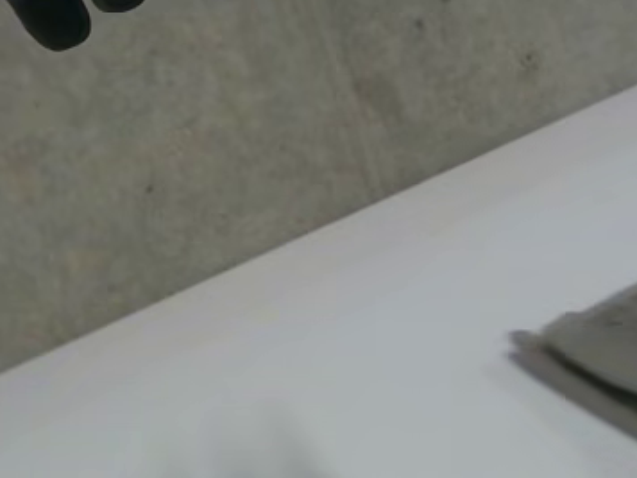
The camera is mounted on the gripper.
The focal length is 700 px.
Query: Give the 3D distance separating pixel (625, 190) and pixel (550, 203).
Result: 0.056m
Query: I want to know how far pixel (625, 190) is from the camera.
Result: 0.507m
Query: Depth difference? pixel (485, 183) vs. pixel (550, 203).
Result: 0.109m
Query: depth of pixel (260, 371)
Result: 0.451m
Query: More than 1.3m between the camera and pixel (142, 312)? Write 1 for yes and 0 for no.
Result: 0
Query: What's the range from the camera to pixel (84, 389)?
Result: 0.528m
Query: What is the direct line distance between pixel (485, 183) and pixel (260, 371)?
Result: 0.306m
